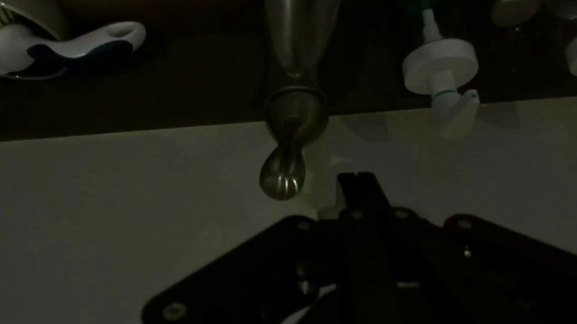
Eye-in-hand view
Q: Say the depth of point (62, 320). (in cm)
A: 37.7cm.
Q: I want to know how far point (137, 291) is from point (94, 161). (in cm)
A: 15.0cm.
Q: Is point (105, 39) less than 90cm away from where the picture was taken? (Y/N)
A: Y.
